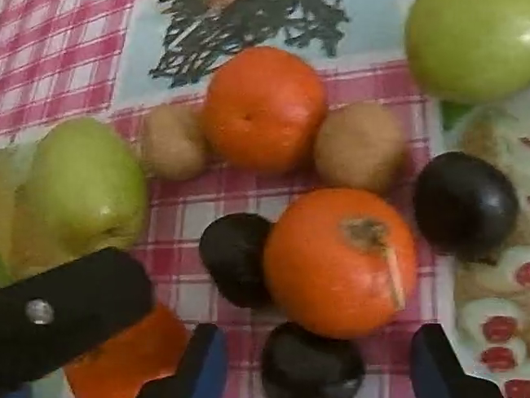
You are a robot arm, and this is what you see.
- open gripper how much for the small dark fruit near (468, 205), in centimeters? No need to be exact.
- 3 centimeters
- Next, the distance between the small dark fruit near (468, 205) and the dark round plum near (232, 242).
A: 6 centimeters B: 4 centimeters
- A
